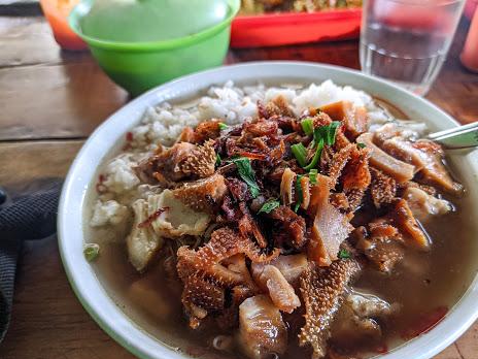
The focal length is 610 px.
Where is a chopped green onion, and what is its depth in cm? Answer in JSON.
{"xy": [246, 173], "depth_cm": 28.2}
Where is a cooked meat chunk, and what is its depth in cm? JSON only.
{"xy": [323, 301], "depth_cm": 25.9}
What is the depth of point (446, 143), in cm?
32.5
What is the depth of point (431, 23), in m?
0.406
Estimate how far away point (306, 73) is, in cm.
38.0
